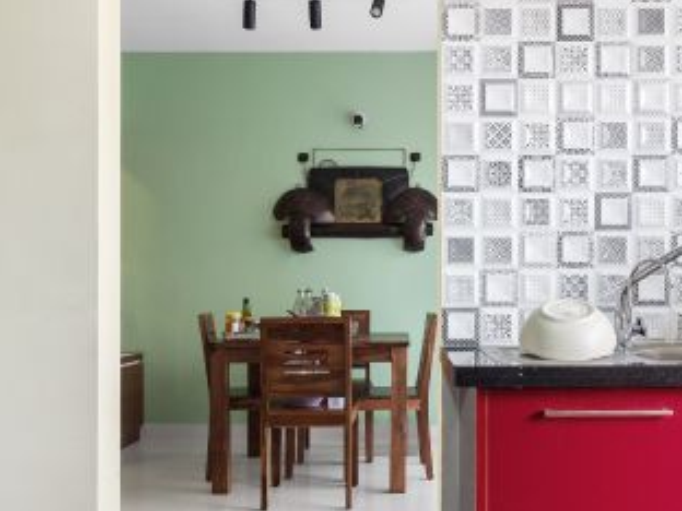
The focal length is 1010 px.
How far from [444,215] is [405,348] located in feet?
8.84

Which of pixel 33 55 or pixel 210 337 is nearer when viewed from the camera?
pixel 33 55

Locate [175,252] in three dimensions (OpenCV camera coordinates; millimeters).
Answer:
(-1139, -17, 7228)

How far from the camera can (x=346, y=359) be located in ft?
15.9

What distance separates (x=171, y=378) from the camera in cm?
720

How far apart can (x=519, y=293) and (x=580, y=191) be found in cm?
32

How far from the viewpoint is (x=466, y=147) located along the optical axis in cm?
268

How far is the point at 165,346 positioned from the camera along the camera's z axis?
284 inches

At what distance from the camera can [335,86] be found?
7225 millimetres

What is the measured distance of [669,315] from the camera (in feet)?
8.53

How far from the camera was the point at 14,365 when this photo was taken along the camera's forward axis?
8.98ft

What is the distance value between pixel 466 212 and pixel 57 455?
1249 mm

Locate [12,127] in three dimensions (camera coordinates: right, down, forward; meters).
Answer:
(-0.86, -0.33, 2.78)

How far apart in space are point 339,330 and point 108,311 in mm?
2132

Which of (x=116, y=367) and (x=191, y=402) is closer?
(x=116, y=367)

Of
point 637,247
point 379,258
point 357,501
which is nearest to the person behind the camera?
point 637,247

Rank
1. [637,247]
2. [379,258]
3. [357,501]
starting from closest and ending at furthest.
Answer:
[637,247], [357,501], [379,258]

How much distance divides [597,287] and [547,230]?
0.20 m

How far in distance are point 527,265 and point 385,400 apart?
2740 mm

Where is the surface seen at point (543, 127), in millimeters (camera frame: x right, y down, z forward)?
(537, -338, 2660)

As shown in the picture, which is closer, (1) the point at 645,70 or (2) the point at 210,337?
(1) the point at 645,70

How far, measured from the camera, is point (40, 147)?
9.09 feet

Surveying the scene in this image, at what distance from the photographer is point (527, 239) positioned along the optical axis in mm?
2646
